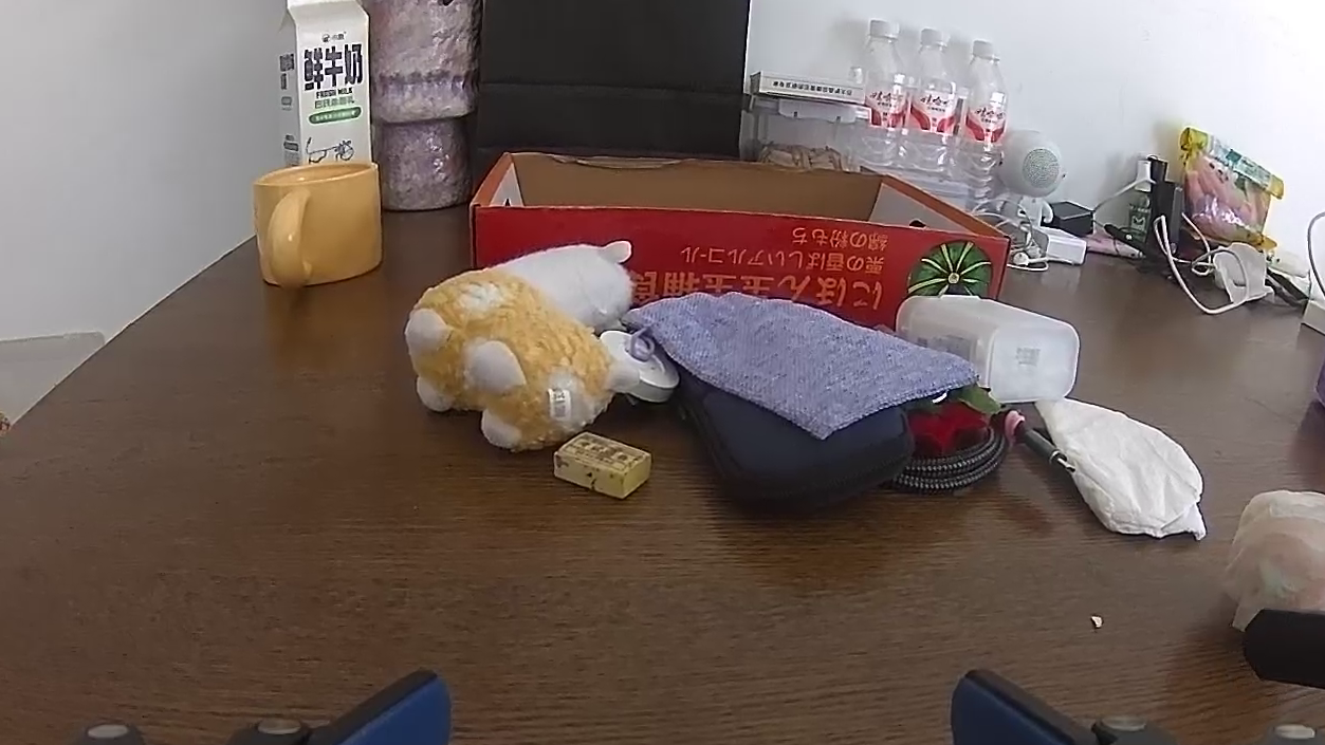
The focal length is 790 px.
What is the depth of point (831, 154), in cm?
72.9
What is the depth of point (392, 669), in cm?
20.8
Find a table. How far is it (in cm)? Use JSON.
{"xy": [284, 582], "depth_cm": 23.4}
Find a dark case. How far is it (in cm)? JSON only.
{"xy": [792, 445], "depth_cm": 27.7}
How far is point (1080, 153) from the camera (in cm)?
85.3
